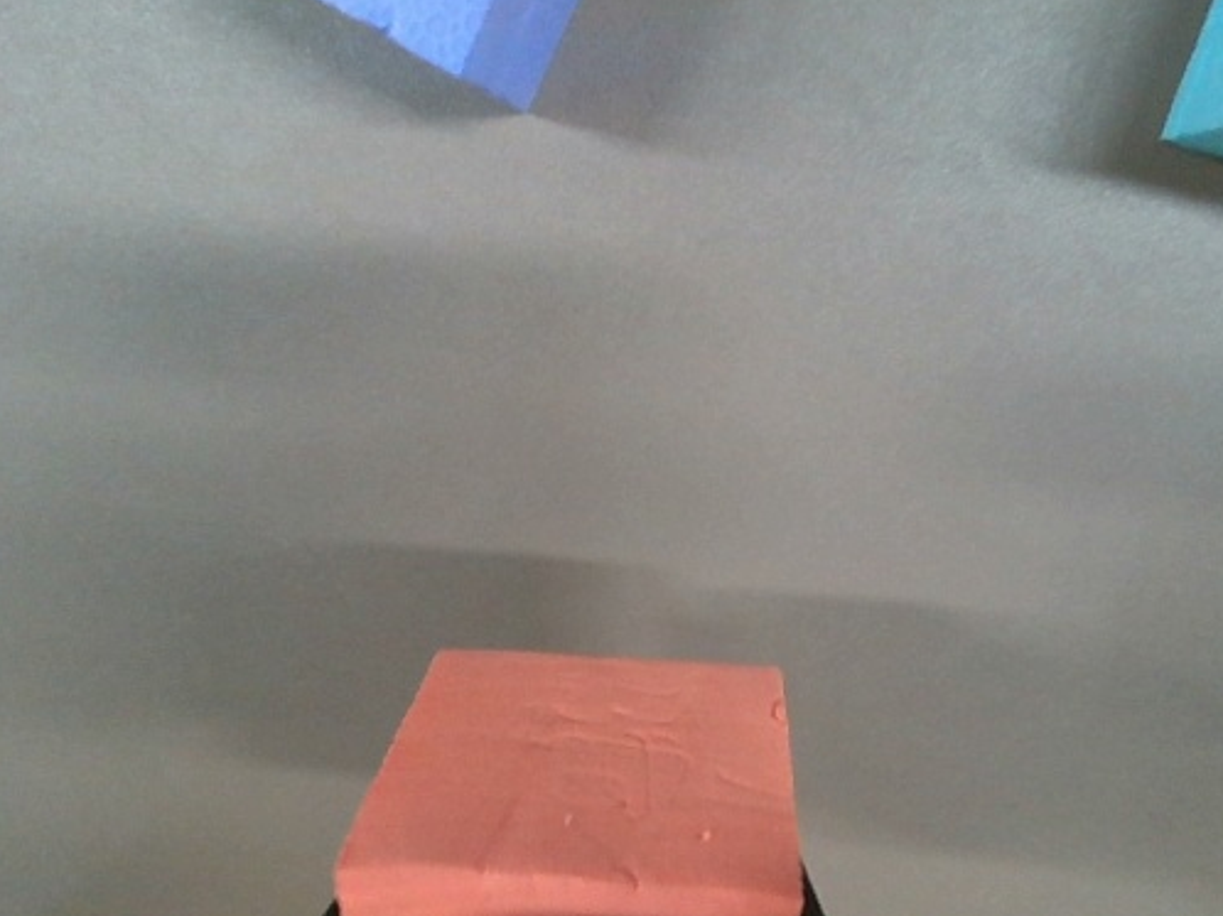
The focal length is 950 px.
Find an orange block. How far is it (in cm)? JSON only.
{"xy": [568, 875], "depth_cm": 11.8}
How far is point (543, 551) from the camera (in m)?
0.252
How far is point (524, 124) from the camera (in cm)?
21.9
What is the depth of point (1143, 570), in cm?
24.0
